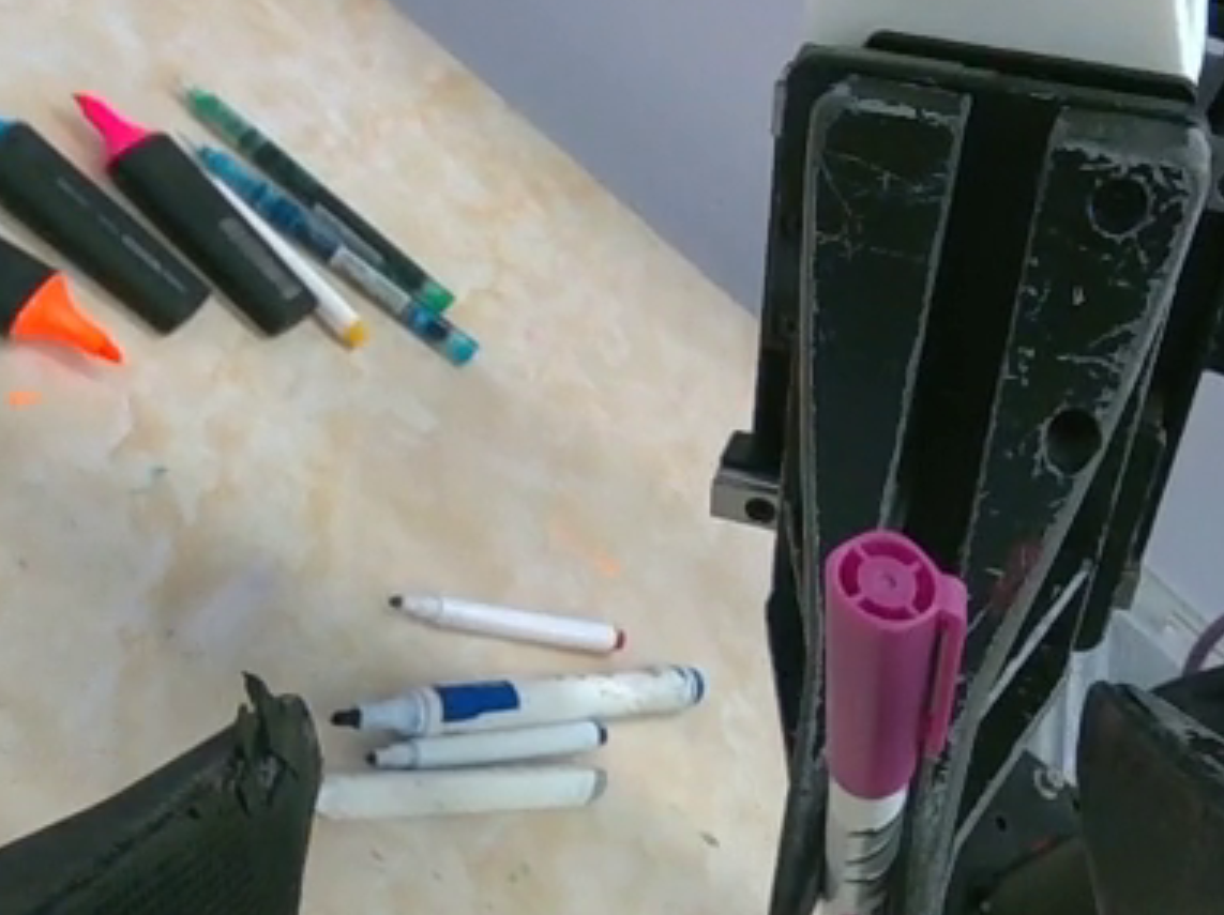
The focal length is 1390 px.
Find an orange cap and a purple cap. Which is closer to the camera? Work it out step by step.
Orange cap: pixel (46, 322), depth ≈ 38.9 cm
Purple cap: pixel (897, 601), depth ≈ 14.4 cm
Comparison: 14.4 < 38.9
Closer to the camera: purple cap
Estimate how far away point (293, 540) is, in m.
0.416
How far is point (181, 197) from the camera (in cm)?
44.4
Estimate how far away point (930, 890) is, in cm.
19.8
